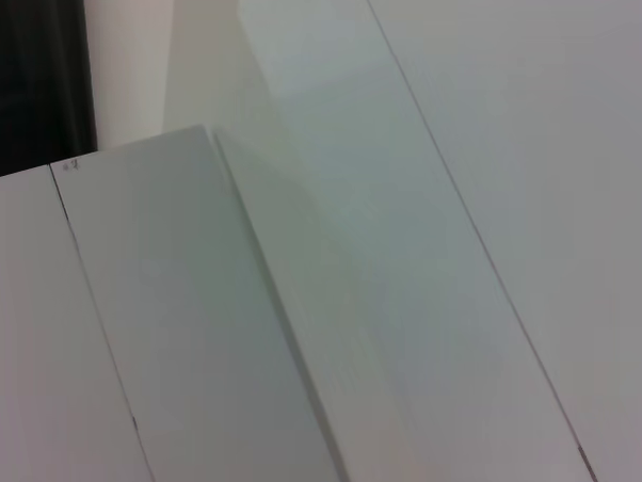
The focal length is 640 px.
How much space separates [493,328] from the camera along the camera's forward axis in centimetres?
72.8

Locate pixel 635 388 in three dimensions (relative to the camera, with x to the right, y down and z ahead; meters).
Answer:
(0.275, 0.129, 0.567)

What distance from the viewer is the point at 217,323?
137.4 cm

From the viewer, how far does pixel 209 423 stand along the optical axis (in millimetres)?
1327

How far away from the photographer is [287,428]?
4.392 feet

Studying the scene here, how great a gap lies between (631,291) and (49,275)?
45.33 inches

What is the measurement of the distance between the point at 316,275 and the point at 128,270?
46.2cm

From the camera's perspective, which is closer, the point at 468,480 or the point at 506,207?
the point at 506,207

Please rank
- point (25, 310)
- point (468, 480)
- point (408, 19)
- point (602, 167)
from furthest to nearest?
1. point (25, 310)
2. point (468, 480)
3. point (408, 19)
4. point (602, 167)

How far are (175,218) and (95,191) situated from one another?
0.580 ft

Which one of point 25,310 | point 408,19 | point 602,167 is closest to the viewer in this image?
point 602,167

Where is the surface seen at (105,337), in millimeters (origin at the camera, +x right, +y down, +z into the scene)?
(-443, 198, 1337)

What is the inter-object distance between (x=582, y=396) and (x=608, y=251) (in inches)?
6.44

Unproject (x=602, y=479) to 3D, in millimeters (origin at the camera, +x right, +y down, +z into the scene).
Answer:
(278, 236, 640)

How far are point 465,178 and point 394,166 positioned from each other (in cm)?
13.7

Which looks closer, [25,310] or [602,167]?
[602,167]

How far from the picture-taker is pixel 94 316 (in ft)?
4.408

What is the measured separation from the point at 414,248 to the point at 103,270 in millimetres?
793

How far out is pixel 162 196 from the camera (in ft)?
4.665

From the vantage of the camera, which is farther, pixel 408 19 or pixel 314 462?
pixel 314 462

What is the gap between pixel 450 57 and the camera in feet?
2.147

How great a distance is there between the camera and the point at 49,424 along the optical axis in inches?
50.67

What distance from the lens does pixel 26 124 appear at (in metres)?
3.704
